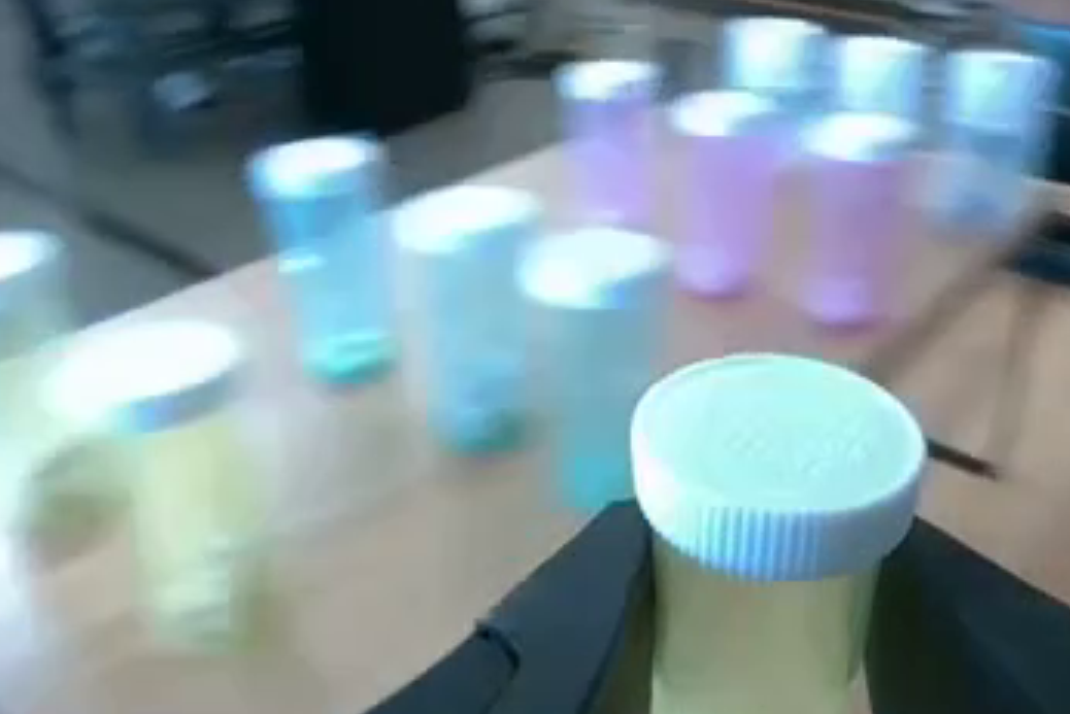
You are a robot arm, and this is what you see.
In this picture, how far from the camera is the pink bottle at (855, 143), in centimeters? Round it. 28 centimeters
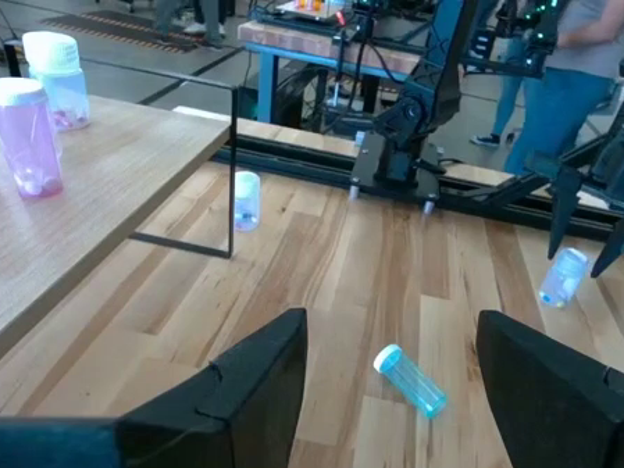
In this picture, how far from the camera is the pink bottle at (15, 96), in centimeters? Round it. 23 centimeters
